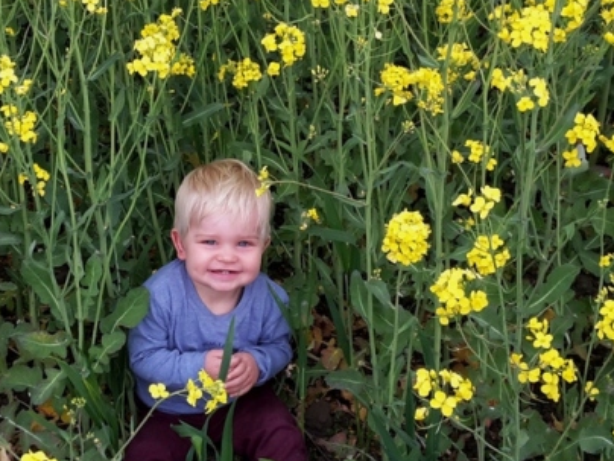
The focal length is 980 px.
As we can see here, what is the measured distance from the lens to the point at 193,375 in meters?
2.96

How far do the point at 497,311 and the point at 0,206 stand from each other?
5.02 feet

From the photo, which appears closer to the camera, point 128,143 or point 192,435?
point 192,435

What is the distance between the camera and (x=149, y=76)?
10.9ft

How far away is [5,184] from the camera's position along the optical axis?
10.8 ft

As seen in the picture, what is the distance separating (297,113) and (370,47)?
3.54 ft

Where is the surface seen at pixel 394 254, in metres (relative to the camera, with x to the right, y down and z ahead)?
(0.20, 0.06, 2.30)

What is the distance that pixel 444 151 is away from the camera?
2.47 meters

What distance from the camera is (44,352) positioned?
9.14 feet

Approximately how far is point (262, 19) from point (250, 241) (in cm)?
109

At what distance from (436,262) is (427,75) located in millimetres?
500

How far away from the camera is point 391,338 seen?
2.83 metres

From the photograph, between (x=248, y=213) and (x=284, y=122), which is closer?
(x=248, y=213)

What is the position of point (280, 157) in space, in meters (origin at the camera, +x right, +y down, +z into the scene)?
(-0.09, -0.24, 3.15)

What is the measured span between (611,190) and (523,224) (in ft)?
4.20

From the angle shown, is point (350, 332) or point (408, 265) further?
point (350, 332)

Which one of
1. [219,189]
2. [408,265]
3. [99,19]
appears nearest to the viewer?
[408,265]

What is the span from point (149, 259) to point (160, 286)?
40 centimetres

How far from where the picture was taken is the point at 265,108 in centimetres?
341

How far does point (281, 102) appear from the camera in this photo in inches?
126

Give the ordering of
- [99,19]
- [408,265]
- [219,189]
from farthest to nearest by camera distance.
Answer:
[99,19], [219,189], [408,265]

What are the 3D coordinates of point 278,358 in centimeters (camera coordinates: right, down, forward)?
(-9, 41, 314)

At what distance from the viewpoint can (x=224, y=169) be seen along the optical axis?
9.75 ft
